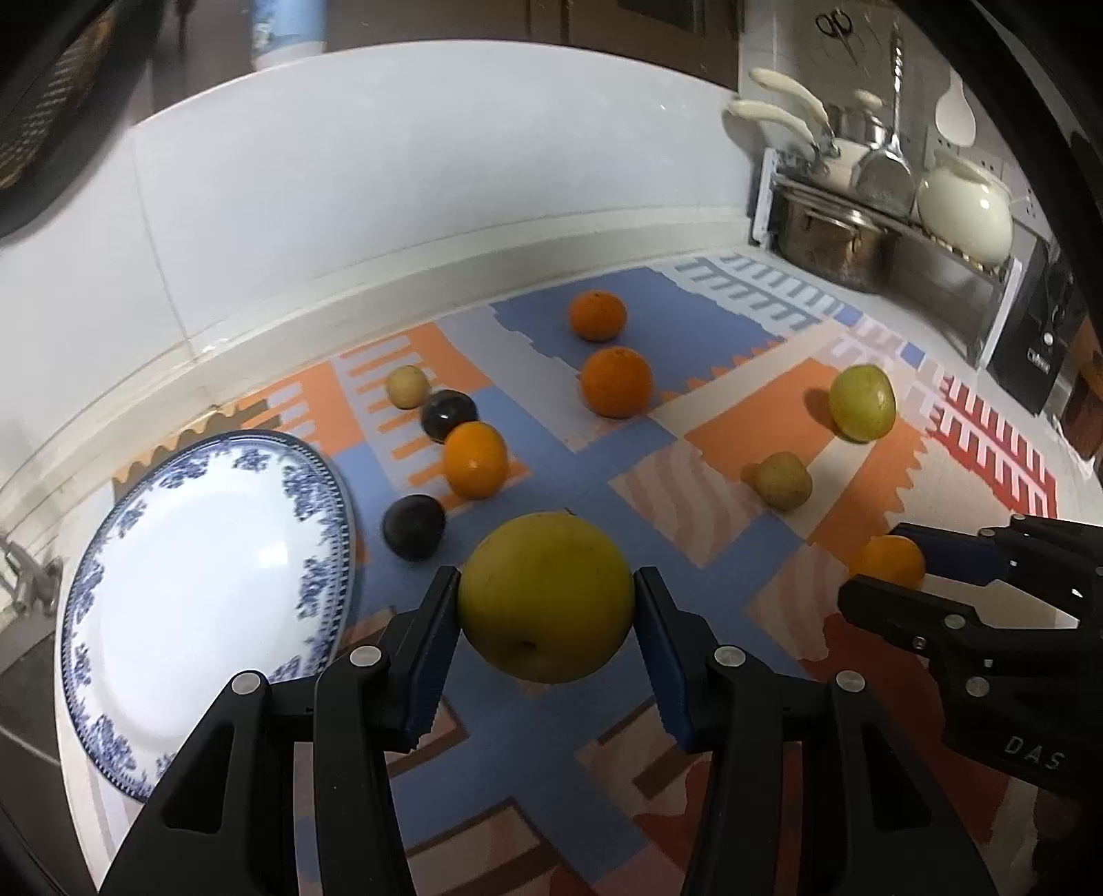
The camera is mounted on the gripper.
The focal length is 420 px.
Give me the width of the big yellow-green pear at <545, 589>, please. Measure in cm.
About 4.5 cm.

quick check: the blue-and-white plate or the big yellow-green pear at <545, 589> closer to cam?
The big yellow-green pear.

In three-dimensional space, how far apart are the blue-and-white plate at <220, 571> and the big yellow-green pear at <545, 589>? Measure in cm.
About 17.2 cm.

